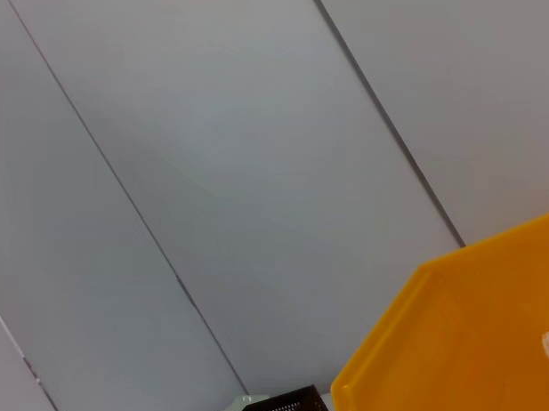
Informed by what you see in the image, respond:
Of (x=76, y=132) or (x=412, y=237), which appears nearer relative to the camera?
(x=412, y=237)

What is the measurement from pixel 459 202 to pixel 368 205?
0.09 meters

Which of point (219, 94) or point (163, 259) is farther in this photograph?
point (163, 259)

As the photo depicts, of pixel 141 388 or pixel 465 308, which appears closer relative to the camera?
pixel 465 308

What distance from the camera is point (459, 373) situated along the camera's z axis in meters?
0.41

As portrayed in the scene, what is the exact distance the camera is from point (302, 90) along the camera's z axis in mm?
558

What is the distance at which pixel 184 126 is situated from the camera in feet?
2.15

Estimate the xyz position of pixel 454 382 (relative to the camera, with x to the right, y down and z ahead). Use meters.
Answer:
(0.133, 0.131, 0.399)

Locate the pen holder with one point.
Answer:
(288, 405)

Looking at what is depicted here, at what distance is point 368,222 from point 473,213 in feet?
0.35

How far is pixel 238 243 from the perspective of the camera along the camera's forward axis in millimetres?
676

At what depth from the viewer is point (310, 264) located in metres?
0.63

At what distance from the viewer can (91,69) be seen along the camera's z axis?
69.8 cm

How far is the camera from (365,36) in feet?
1.65

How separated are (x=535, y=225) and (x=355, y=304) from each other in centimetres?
25.6

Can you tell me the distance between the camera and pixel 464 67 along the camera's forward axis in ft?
1.53

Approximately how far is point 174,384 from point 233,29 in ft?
1.76

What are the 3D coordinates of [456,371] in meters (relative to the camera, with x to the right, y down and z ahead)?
(0.138, 0.126, 0.410)
